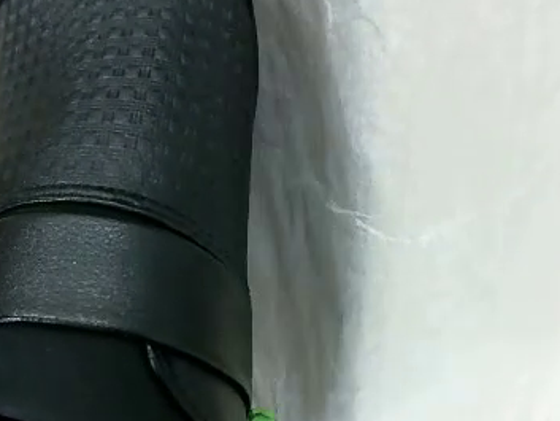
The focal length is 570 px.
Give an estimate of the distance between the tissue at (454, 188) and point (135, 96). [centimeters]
10.3
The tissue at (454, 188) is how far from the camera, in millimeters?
168
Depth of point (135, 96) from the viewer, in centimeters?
10.4
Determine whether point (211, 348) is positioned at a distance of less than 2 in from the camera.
No
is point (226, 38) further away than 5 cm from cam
Yes
